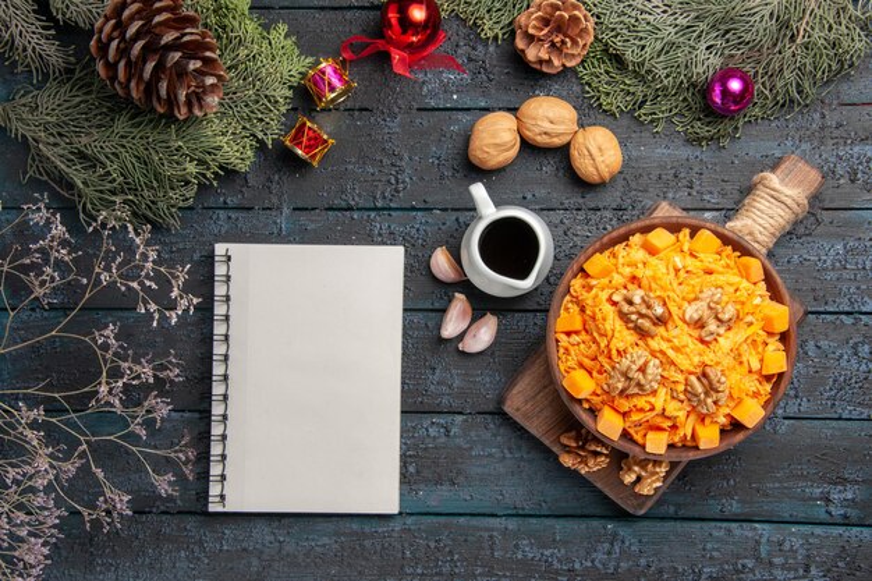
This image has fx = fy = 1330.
The white notebook cover at (307, 378) is approximately 6 inches in width.
A ruler laid along the white notebook cover at (307, 378) would read about 9 inches.
The estimated depth of the wooden bowl at (673, 227) from the camera is 39 inches.
Measured across, the wooden bowl at (673, 227) comes to 7 inches.
